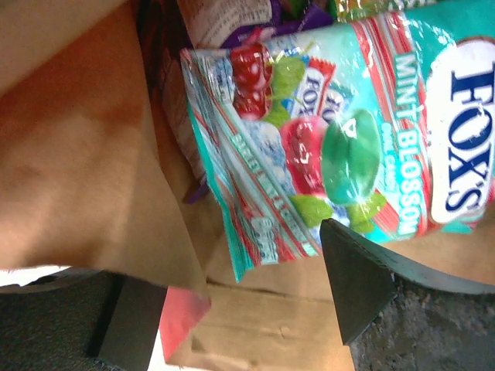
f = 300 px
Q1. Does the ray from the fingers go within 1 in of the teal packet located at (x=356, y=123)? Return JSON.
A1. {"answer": false}

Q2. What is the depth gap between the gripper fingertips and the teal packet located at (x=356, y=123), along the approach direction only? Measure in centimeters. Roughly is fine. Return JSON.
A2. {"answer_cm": 4}

